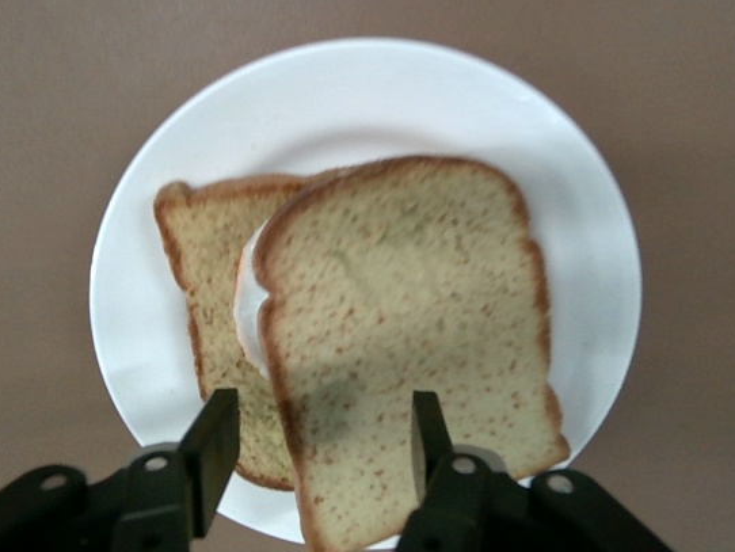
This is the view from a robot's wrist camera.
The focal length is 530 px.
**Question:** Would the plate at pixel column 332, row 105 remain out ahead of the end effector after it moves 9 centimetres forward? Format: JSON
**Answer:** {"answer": false}

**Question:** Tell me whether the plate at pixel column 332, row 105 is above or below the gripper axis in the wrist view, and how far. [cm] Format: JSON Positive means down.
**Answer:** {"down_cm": -10.2}

